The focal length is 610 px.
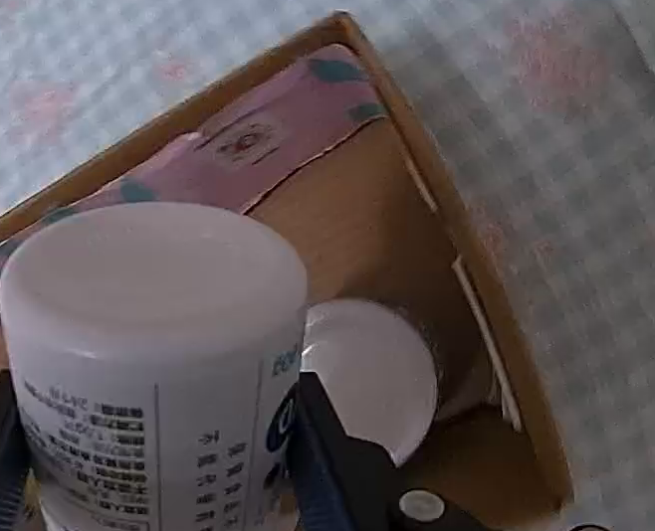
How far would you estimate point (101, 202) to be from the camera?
0.722ft

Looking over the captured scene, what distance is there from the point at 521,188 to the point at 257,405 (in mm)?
198

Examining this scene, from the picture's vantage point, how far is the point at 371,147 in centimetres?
26.6

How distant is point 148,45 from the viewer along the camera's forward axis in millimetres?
306

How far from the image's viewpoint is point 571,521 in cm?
23.8

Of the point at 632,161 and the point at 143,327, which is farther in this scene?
the point at 632,161

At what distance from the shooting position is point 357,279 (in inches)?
10.59

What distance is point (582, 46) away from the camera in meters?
0.245

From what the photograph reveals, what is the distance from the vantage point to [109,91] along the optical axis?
0.312 meters

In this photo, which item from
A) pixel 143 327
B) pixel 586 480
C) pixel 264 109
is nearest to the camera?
pixel 143 327

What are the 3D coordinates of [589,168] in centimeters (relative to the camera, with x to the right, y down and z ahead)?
(11.7, -3.9, 24.6)

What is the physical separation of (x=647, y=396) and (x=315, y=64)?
19.3cm

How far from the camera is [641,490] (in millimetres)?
229

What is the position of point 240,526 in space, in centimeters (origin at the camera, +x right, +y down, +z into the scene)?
(-1.3, 4.5, 9.7)

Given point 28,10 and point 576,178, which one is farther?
point 28,10

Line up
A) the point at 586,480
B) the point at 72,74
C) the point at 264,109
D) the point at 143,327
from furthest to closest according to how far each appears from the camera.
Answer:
the point at 72,74, the point at 586,480, the point at 264,109, the point at 143,327

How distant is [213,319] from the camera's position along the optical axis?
8.3cm

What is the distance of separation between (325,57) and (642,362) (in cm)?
18.1

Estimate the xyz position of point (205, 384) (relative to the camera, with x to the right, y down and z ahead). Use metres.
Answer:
(-0.016, 0.016, 0.082)

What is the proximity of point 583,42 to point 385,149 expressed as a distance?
0.106 metres

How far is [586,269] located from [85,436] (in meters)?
0.222

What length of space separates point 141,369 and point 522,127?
0.222 meters
